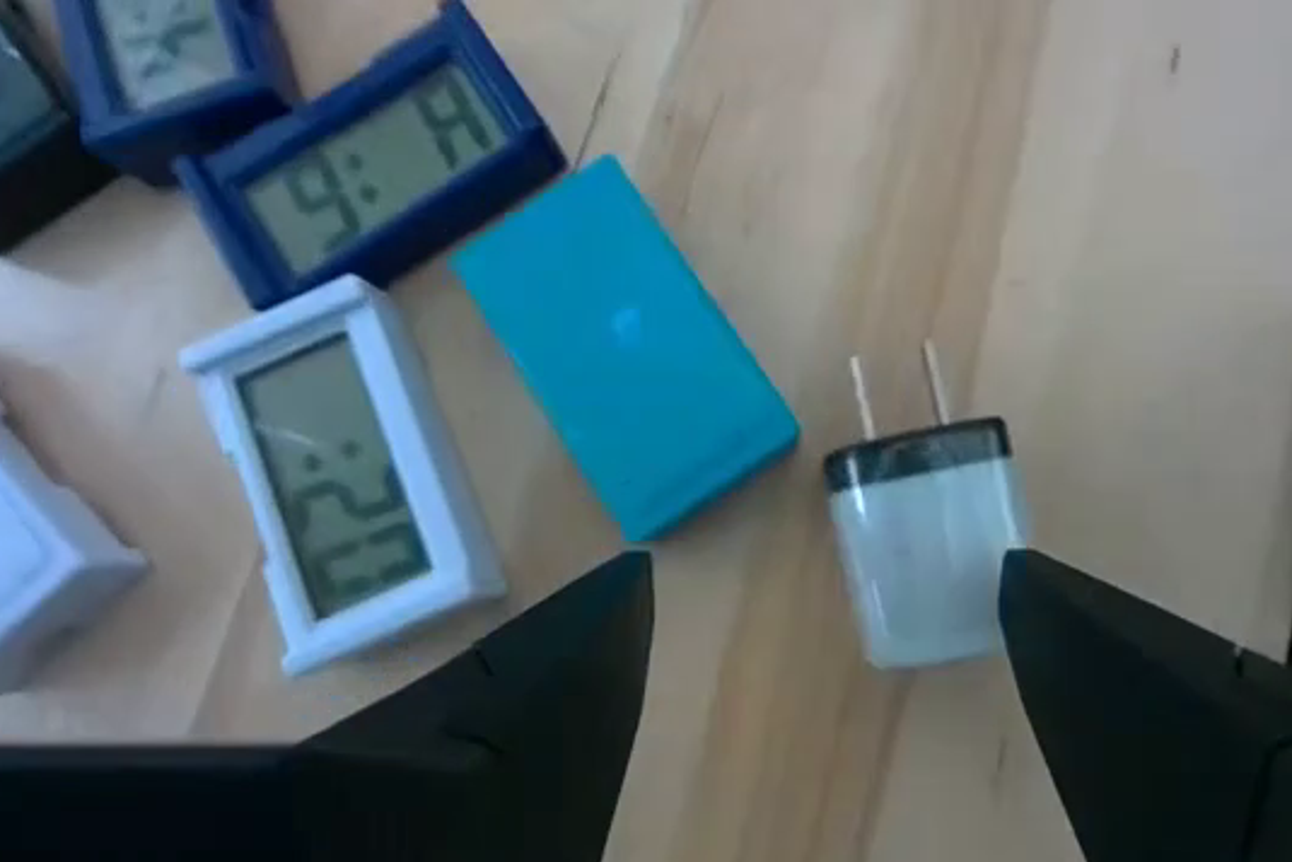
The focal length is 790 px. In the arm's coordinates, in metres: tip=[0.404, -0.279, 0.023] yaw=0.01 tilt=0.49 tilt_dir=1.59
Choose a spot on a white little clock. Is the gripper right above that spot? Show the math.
White little clock: at (348, 472)
Going straight down, the gripper lands at: (820, 572)
Gap right in the picture ≈ -0.082 m
Gap up in the picture ≈ 0.018 m
Picture right, in the arm's axes = (cos(yaw), sin(yaw)) = (cos(0.01), sin(0.01)) = (1.000, 0.010)
Picture up, in the arm's axes = (-sin(yaw), cos(yaw)) = (-0.010, 1.000)
Move = gap right × picture right + gap up × picture up = -0.082 × (1.000, 0.010) + 0.018 × (-0.010, 1.000) = (-0.082, 0.017) m
New position = tip + move = (0.404, -0.279) + (-0.082, 0.017) = (0.322, -0.262) m
Length of the move = √((-0.082)² + 0.017²) = 0.084 m
Lined up (within 0.02 m)? 0.084 ≥ 0.02, so no
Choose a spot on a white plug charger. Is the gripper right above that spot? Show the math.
White plug charger: at (930, 544)
Going straight down, the gripper lands at: (820, 572)
Gap right in the picture ≈ 0.015 m
Gap up in the picture ≈ 0.005 m
Picture right, in the arm's axes = (cos(yaw), sin(yaw)) = (cos(0.01), sin(0.01)) = (1.000, 0.010)
Picture up, in the arm's axes = (-sin(yaw), cos(yaw)) = (-0.010, 1.000)
Move = gap right × picture right + gap up × picture up = 0.015 × (1.000, 0.010) + 0.005 × (-0.010, 1.000) = (0.015, 0.005) m
New position = tip + move = (0.404, -0.279) + (0.015, 0.005) = (0.419, -0.274) m
Length of the move = √(0.015² + 0.005²) = 0.016 m
Lined up (within 0.02 m)? 0.016 < 0.02, so yes
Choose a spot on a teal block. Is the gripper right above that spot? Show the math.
Teal block: at (631, 344)
Going straight down, the gripper lands at: (820, 572)
Gap right in the picture ≈ -0.033 m
Gap up in the picture ≈ 0.039 m
Picture right, in the arm's axes = (cos(yaw), sin(yaw)) = (cos(0.01), sin(0.01)) = (1.000, 0.010)
Picture up, in the arm's axes = (-sin(yaw), cos(yaw)) = (-0.010, 1.000)
Move = gap right × picture right + gap up × picture up = -0.033 × (1.000, 0.010) + 0.039 × (-0.010, 1.000) = (-0.033, 0.039) m
New position = tip + move = (0.404, -0.279) + (-0.033, 0.039) = (0.371, -0.240) m
Length of the move = √((-0.033)² + 0.039²) = 0.051 m
Lined up (within 0.02 m)? 0.051 ≥ 0.02, so no
